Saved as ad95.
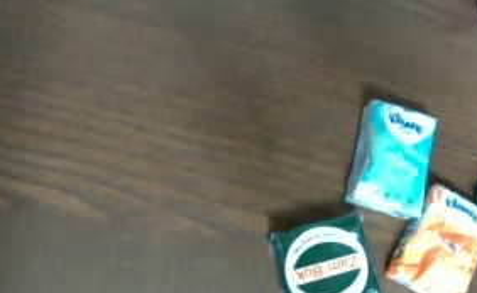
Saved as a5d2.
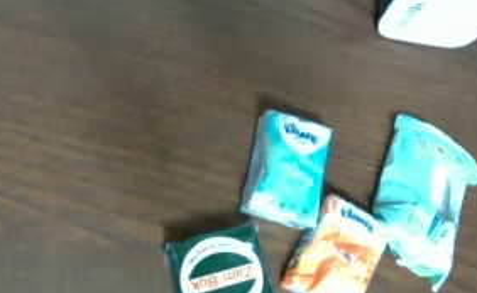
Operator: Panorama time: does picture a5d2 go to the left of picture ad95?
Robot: no
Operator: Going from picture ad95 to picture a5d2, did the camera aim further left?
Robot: no
